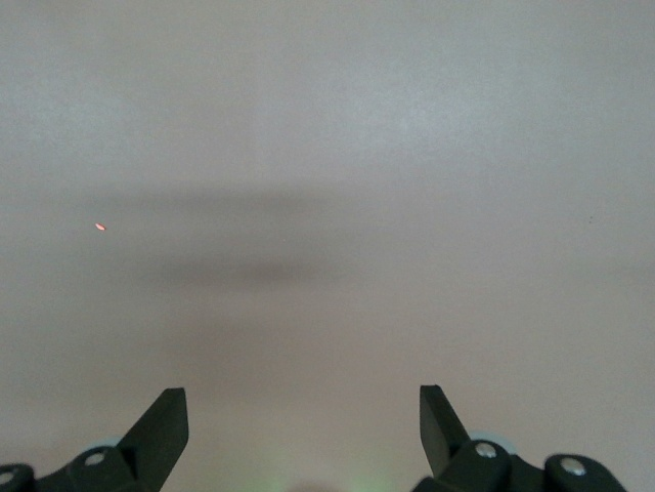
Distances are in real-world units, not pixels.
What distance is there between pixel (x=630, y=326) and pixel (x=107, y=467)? The real-world distance between pixel (x=630, y=326) and pixel (x=107, y=467) is approximately 699 millimeters.
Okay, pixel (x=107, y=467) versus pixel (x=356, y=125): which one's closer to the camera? Between pixel (x=107, y=467) and pixel (x=356, y=125), the lens is nearest to pixel (x=107, y=467).
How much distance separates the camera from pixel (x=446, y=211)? Looking through the camera, pixel (x=446, y=211) is about 552 millimeters away.
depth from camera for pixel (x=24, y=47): Pixel (x=24, y=47) appears at a camera distance of 518 millimeters.
